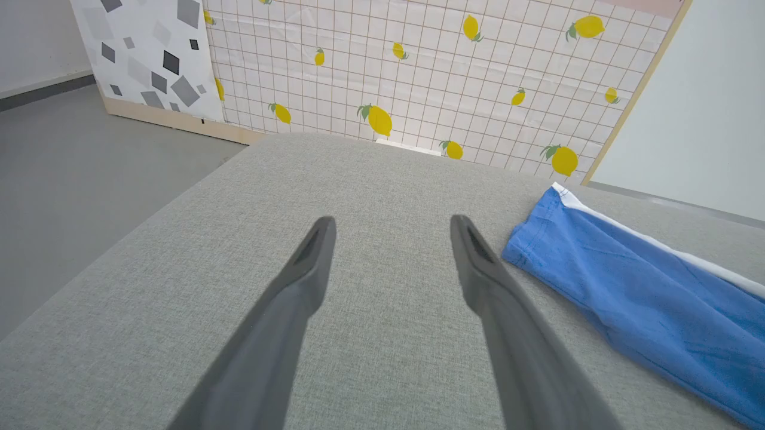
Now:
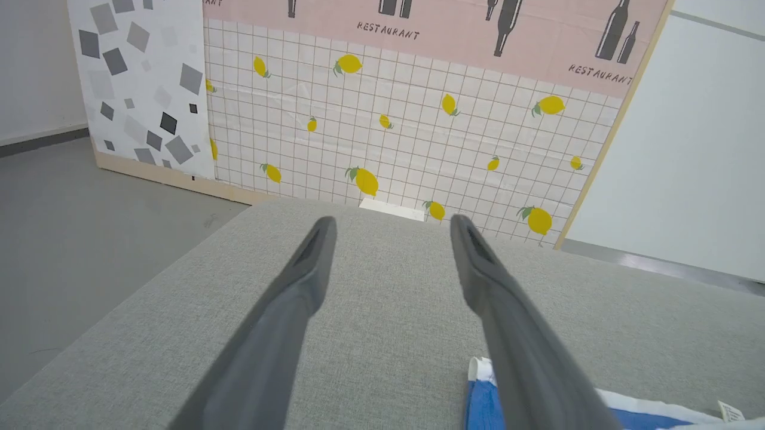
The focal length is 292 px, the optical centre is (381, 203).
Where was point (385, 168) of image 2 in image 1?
[400, 105]
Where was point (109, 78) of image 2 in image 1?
[104, 15]
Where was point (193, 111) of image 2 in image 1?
[195, 47]
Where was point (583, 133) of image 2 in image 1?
[622, 60]
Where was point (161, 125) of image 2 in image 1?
[164, 65]
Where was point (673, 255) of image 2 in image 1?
[704, 200]
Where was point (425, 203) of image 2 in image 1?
[442, 143]
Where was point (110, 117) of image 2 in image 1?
[112, 59]
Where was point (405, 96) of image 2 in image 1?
[421, 19]
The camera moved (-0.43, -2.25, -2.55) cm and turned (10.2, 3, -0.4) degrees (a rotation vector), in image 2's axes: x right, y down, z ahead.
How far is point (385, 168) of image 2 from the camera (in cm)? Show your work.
Same point in image 1: (400, 105)
Lens distortion: small
Without the rotation = (400, 105) rotated by (-10.2, -3, 0.4) degrees = (385, 160)
Disparity in y = 160 − 168 = -8 px, too small to triangulate
Depth ≈ 95.2 cm
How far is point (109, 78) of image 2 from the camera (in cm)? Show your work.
Same point in image 1: (104, 15)
Lens distortion: too large to triangulate
Depth ≈ 97.1 cm
